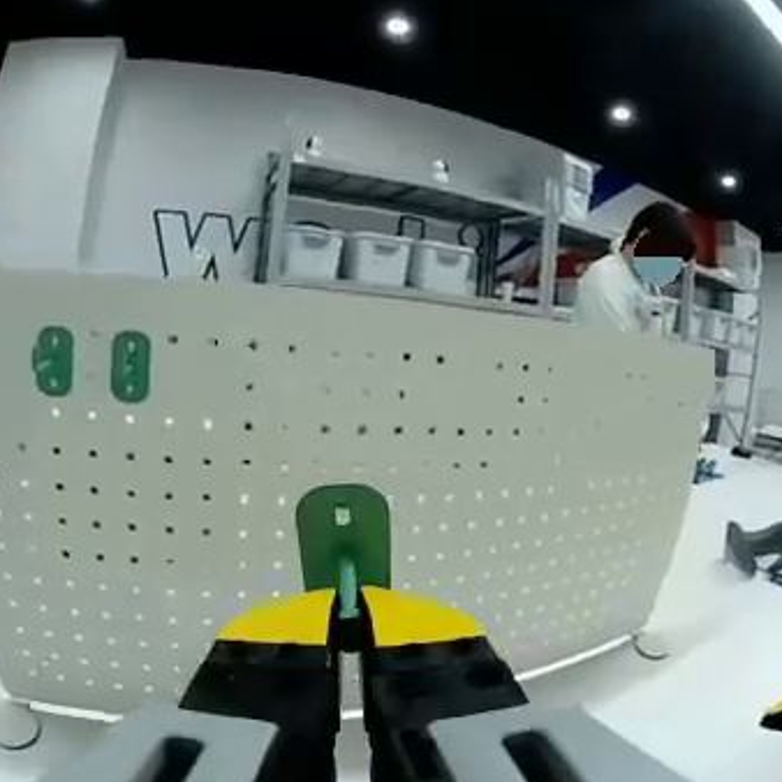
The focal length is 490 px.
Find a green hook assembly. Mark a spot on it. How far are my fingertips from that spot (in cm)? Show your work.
Where the fingertips would meet: pixel (329, 550), depth ≈ 12.4 cm
Green hook assembly: pixel (343, 540), depth ≈ 12.1 cm
Forward = object depth − fingertip depth = 12.1 − 12.4 = -0.3 cm
Right of the fingertips ≈ 0.4 cm
Down from the fingertips ≈ -0.4 cm
Total distance = √(forward² + right² + down²) = √((-0.3)² + 0.4² + (-0.4)²) = 0.6 cm
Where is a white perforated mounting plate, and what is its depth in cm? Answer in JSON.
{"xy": [512, 466], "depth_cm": 36.7}
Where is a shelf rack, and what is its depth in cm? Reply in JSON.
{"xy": [417, 195], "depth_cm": 253.0}
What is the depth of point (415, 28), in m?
2.398
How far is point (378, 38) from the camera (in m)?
2.516
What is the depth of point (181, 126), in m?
2.474
